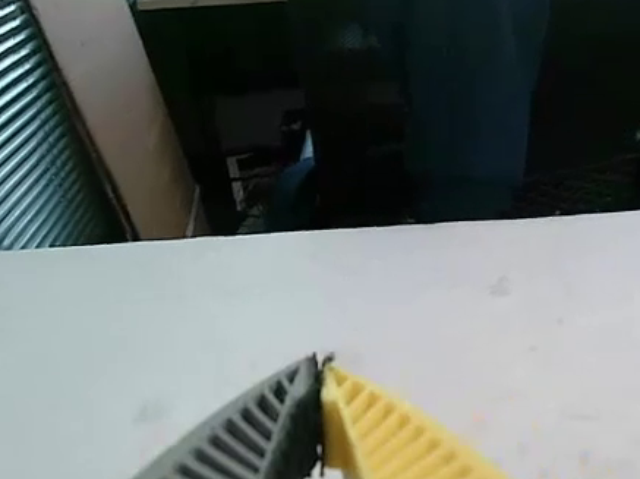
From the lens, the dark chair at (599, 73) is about 75.7 cm away.
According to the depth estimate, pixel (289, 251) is 57.3 cm from the camera.
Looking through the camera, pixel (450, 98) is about 74.3 cm away.
